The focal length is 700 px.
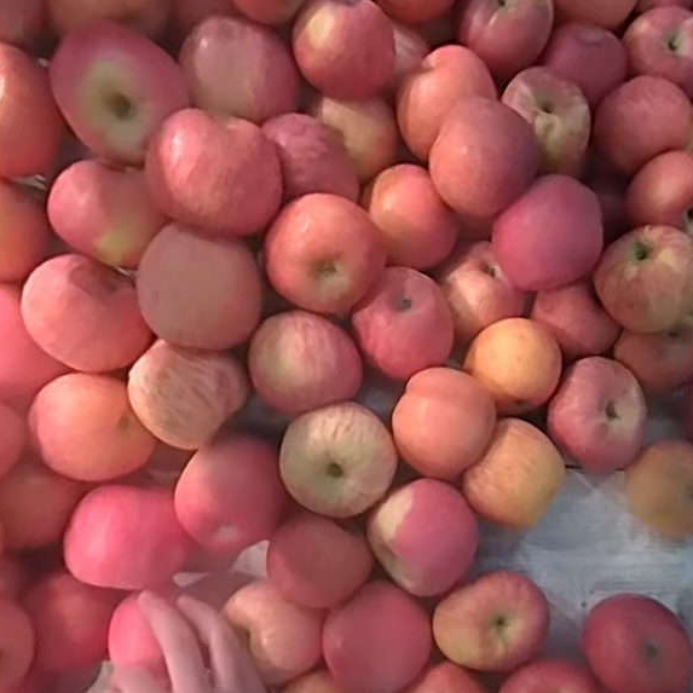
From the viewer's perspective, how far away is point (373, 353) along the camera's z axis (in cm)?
50.2

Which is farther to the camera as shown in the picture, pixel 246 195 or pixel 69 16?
pixel 69 16

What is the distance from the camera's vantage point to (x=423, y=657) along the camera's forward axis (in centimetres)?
46.9

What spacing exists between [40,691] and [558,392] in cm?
44.9

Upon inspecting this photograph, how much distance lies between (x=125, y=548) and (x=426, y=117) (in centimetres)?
36.9

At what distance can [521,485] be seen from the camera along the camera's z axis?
18.21 inches

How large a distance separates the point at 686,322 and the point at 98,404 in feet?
1.431

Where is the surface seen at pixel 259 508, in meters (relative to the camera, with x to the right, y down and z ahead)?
(-0.059, 0.116, 0.499)

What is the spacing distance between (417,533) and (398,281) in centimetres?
17.7

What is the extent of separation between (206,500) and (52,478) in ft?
0.366

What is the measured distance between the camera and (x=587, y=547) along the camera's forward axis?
0.509 metres

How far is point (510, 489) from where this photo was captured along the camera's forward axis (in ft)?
1.524

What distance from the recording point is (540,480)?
465 mm

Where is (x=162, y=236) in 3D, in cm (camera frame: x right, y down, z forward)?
(-11.1, -6.6, 48.3)

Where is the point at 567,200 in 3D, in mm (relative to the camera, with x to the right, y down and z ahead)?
(154, -100, 480)

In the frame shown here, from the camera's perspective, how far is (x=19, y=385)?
51.0cm

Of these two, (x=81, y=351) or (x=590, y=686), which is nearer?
(x=590, y=686)

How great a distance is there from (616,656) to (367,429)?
23.1 centimetres

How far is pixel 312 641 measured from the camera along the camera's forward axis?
490 millimetres

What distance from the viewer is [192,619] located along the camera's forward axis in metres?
0.477
